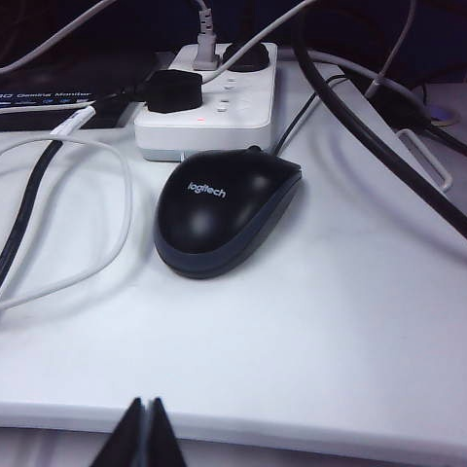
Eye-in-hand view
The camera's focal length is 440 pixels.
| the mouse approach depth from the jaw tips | 12.4 centimetres |
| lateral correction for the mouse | right |
